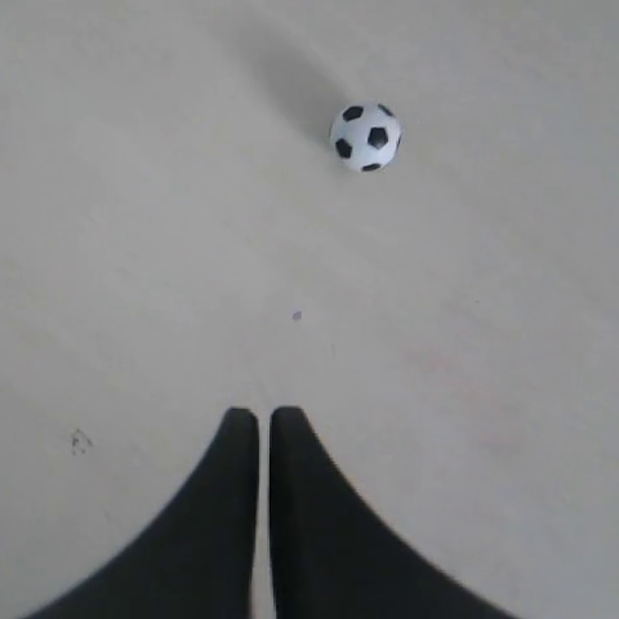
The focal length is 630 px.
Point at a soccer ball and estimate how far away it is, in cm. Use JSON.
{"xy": [366, 132], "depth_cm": 30.8}
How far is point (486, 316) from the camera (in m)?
0.324
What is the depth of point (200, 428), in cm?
31.8
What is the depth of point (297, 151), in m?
0.343
